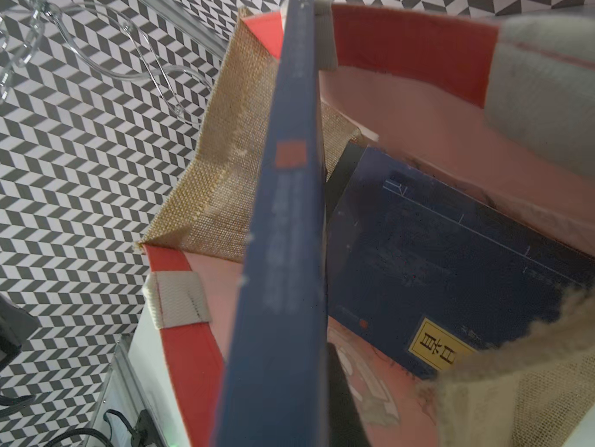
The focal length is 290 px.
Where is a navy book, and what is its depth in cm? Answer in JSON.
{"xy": [443, 275], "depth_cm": 23.0}
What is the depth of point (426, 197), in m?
0.24
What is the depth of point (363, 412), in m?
0.18
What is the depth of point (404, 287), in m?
0.24
